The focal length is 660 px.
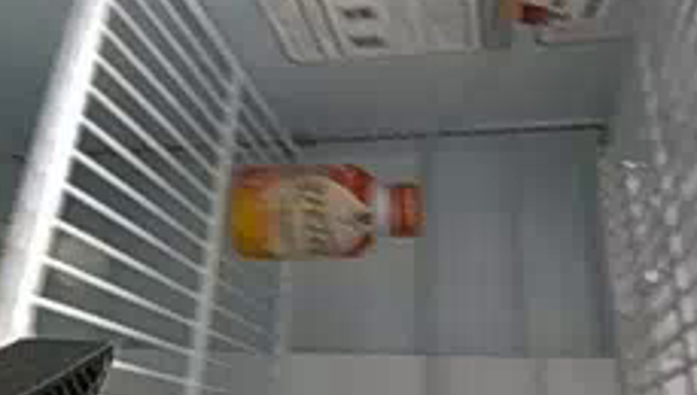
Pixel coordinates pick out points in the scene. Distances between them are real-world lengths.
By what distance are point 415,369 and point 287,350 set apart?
4.35 inches

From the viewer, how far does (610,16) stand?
41.5cm

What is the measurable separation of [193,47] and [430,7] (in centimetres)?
16.5

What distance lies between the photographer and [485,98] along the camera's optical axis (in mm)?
532

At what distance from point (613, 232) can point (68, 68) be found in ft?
1.400

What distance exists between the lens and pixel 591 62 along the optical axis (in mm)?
473

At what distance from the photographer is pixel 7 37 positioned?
19.44 inches

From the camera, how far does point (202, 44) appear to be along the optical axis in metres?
0.454

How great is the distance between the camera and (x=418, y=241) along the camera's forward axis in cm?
60.3

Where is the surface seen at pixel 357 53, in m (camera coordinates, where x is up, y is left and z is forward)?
(0.107, -0.007, 0.481)

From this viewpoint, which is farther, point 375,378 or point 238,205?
point 375,378

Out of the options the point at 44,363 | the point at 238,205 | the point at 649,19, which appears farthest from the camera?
the point at 238,205

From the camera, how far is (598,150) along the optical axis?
0.570 m

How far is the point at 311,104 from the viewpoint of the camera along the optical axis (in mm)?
560

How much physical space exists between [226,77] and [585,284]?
33.9cm

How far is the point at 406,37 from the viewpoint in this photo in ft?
1.500

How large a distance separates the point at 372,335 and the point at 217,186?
213mm

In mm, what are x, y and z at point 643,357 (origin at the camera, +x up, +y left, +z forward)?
(-109, -202, 462)

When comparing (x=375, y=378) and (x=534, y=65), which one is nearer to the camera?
(x=534, y=65)

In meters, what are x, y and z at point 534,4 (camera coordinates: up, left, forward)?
(0.121, -0.116, 0.402)

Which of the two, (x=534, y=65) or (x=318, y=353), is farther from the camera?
(x=318, y=353)

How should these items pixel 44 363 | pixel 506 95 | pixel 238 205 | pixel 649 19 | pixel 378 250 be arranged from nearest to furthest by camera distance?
1. pixel 44 363
2. pixel 649 19
3. pixel 238 205
4. pixel 506 95
5. pixel 378 250

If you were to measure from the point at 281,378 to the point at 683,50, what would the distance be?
399 millimetres
